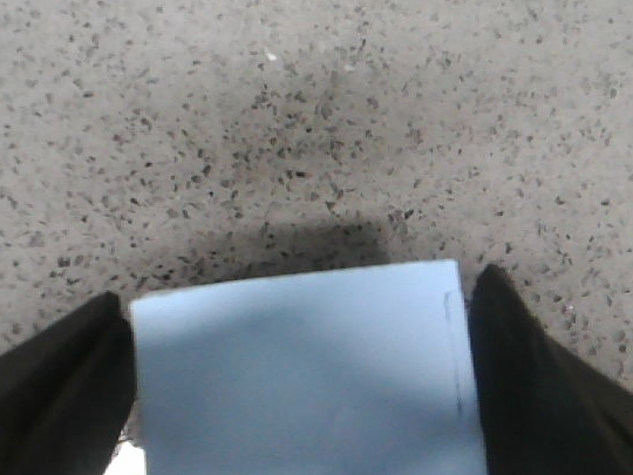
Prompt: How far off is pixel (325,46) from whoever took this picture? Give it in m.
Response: 0.170

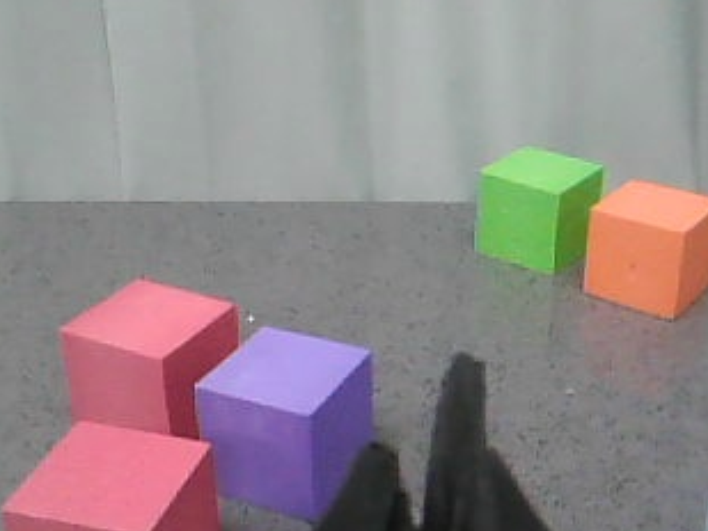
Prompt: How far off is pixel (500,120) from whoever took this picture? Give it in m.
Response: 0.806

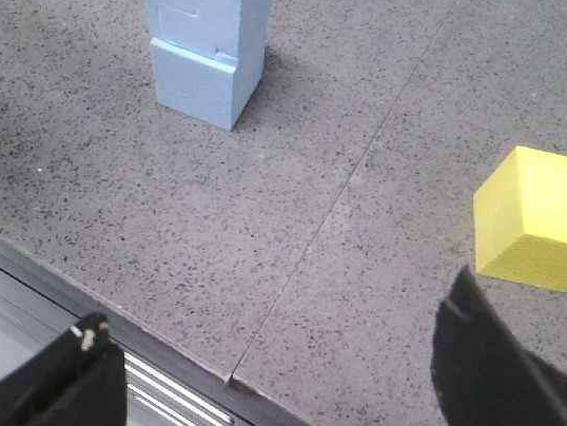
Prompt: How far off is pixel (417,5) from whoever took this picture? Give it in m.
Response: 0.469

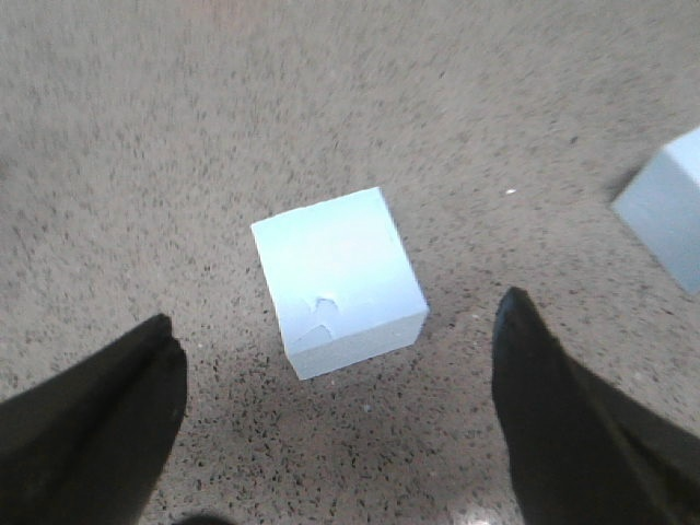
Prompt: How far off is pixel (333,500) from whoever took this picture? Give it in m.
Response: 0.240

